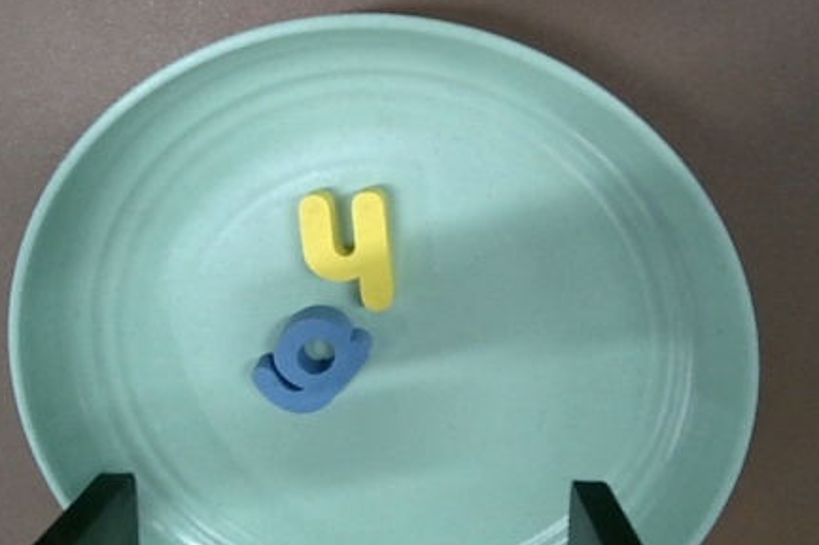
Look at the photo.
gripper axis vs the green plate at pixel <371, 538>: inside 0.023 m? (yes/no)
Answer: No.
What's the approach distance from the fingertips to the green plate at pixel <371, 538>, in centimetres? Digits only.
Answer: 6.9
